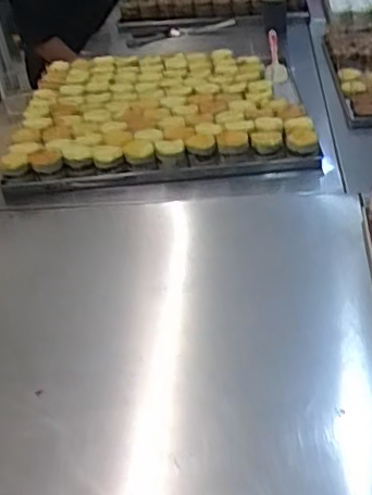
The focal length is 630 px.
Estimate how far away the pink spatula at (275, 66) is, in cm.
160.5
